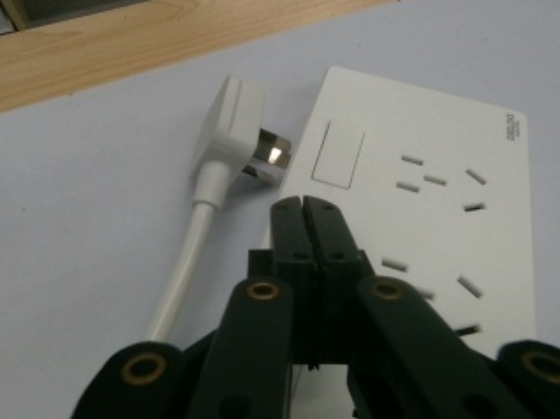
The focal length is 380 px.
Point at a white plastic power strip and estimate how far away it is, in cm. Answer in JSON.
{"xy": [411, 154], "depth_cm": 14.2}
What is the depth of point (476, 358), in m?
0.054
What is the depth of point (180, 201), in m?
0.158
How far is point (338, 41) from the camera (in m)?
0.215
